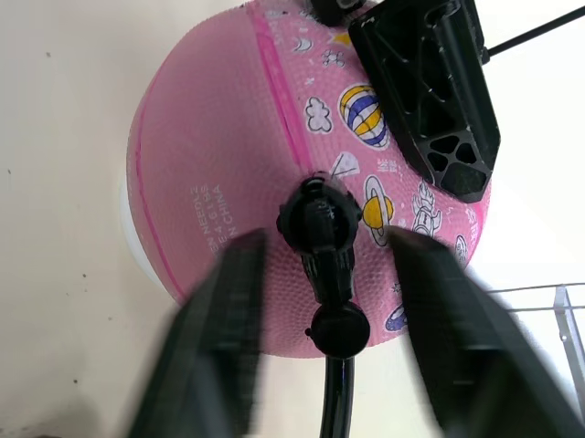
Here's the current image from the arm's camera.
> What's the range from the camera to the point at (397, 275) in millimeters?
~97 millimetres
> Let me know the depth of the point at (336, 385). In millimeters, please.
~100 millimetres
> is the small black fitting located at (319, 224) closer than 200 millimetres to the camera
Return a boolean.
True
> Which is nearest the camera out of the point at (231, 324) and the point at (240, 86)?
The point at (231, 324)
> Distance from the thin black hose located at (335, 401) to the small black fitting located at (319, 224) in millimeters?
~54 millimetres
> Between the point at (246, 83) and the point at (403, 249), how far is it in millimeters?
~65 millimetres
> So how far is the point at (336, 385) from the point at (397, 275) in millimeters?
~36 millimetres
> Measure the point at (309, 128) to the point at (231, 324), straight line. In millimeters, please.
~60 millimetres
